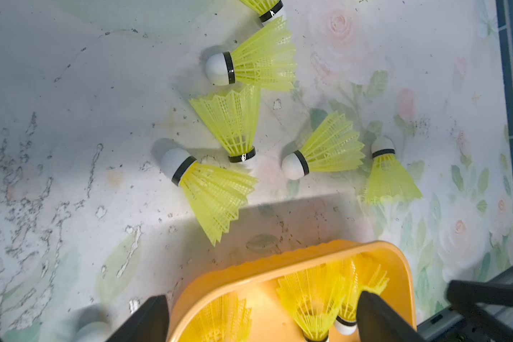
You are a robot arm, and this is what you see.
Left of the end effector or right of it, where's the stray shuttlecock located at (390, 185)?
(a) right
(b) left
a

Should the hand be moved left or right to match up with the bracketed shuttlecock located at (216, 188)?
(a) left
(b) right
a

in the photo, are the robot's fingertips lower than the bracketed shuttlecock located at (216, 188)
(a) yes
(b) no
a

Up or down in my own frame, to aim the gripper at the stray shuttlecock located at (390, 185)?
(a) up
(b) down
b

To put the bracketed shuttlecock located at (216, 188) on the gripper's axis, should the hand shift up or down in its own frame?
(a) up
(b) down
b

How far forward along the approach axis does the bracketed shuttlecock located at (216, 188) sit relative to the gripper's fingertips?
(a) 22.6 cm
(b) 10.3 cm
b

